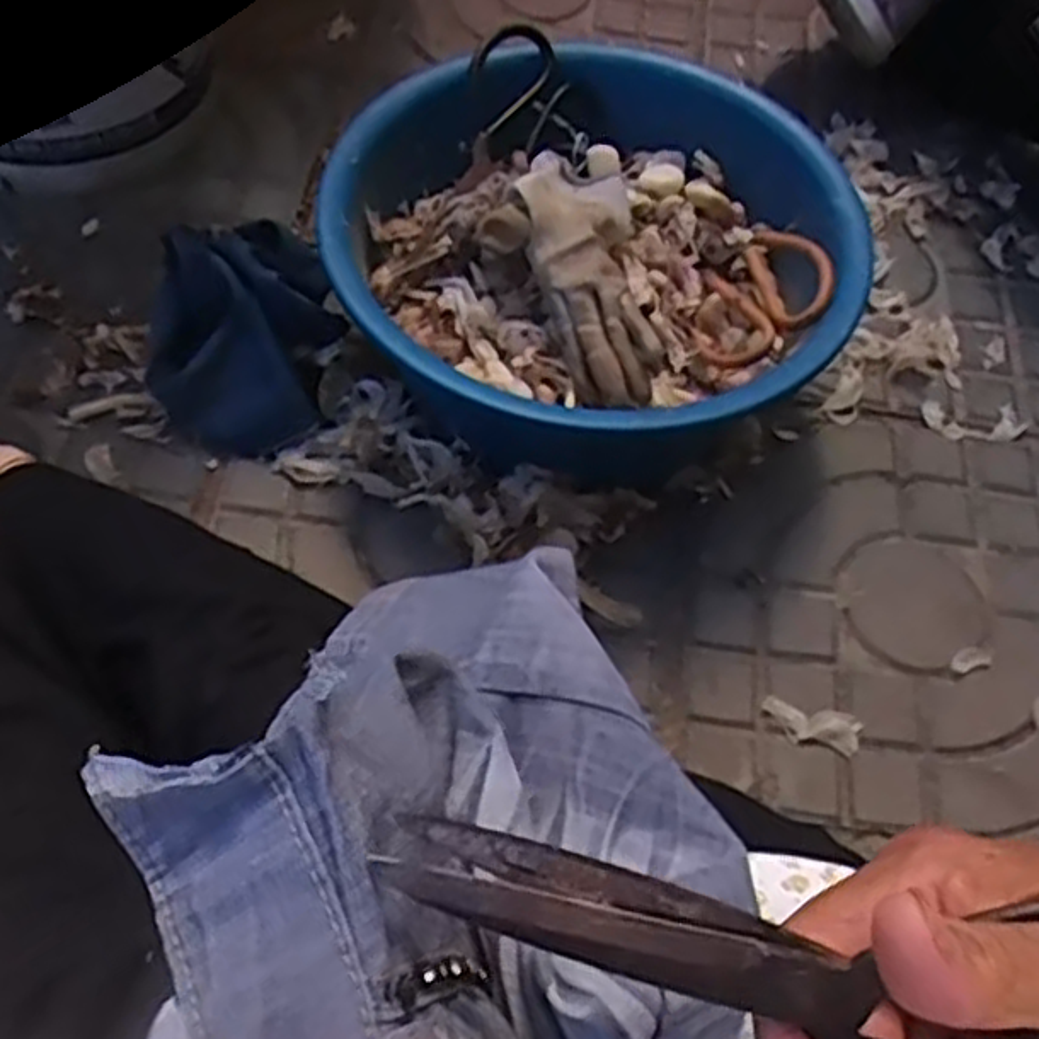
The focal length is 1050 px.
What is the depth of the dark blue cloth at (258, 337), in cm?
70.2
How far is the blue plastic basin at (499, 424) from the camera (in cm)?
70.7
